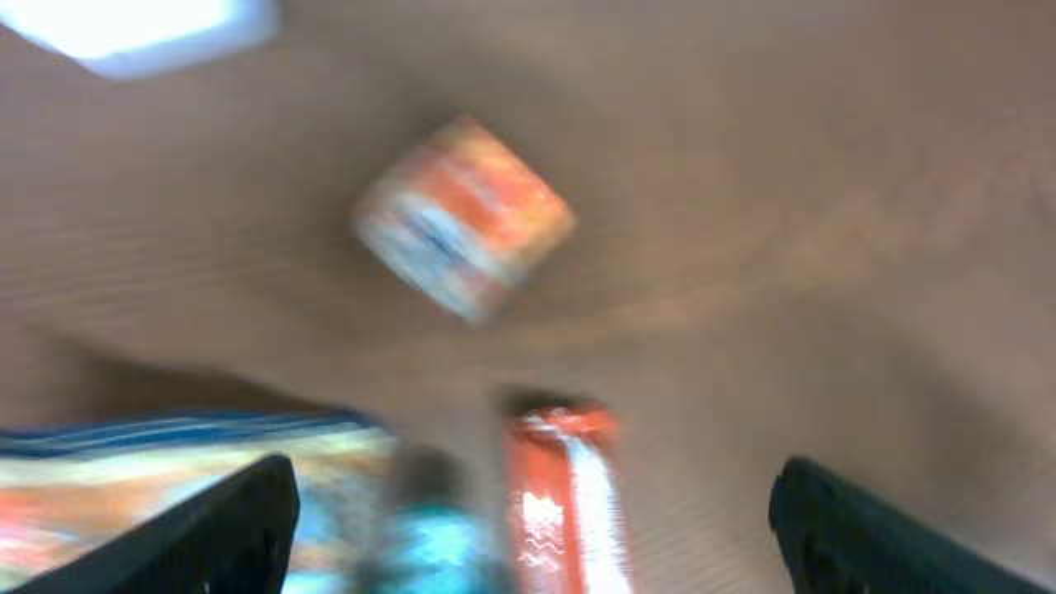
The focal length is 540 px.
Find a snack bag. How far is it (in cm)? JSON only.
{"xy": [459, 220], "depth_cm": 21.0}
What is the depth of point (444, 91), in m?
0.264
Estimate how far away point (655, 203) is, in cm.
27.9
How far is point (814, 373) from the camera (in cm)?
27.9
